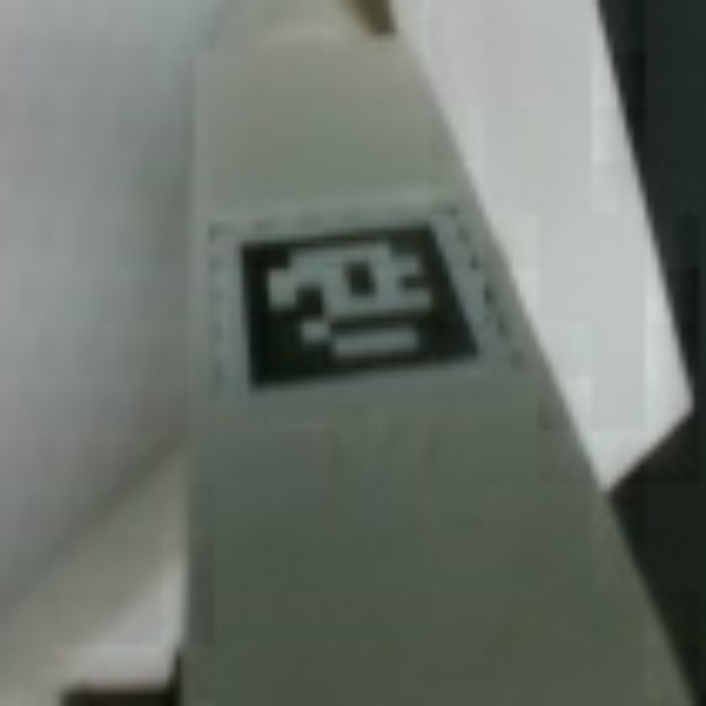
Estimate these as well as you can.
sensor-to-spot at column 104, row 292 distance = 7 in.
camera-to-spot at column 70, row 440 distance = 7 in.
the spot at column 702, row 90 z-depth = 7 in.
measured depth of the spot at column 137, row 521 = 7 in.
camera depth of the spot at column 171, row 43 = 7 in.
the spot at column 57, row 440 depth value = 7 in.
the spot at column 84, row 447 z-depth = 7 in.
